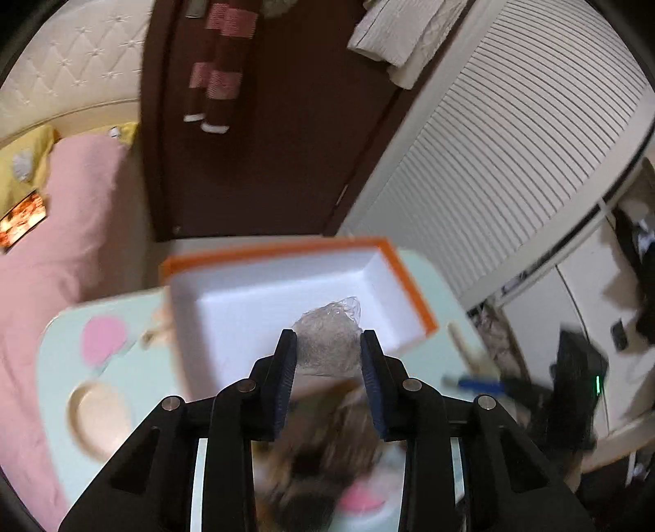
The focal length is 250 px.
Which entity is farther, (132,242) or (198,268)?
(132,242)

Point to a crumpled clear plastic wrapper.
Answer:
(330,332)

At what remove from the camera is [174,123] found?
20.03 inches

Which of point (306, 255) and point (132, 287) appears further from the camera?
point (132, 287)

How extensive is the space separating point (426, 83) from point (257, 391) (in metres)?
0.89

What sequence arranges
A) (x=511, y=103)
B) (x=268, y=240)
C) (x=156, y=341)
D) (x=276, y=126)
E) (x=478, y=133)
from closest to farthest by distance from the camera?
(x=156, y=341) < (x=511, y=103) < (x=478, y=133) < (x=276, y=126) < (x=268, y=240)

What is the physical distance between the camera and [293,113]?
0.62 meters

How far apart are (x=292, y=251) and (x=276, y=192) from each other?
702 mm

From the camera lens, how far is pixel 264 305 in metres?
0.26

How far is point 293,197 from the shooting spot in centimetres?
91.9

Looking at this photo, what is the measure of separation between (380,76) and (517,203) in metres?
0.52

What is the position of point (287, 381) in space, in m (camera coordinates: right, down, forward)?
(-0.016, 0.043, 0.095)

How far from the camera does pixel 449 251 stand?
670 millimetres

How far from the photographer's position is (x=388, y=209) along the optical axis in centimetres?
88.6

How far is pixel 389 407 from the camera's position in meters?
0.07

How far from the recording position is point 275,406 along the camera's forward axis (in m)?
0.07

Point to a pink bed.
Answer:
(49, 246)

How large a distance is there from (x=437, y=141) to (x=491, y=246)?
1.199ft

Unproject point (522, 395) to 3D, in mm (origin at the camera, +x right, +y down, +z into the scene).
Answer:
(210, 130, 185)
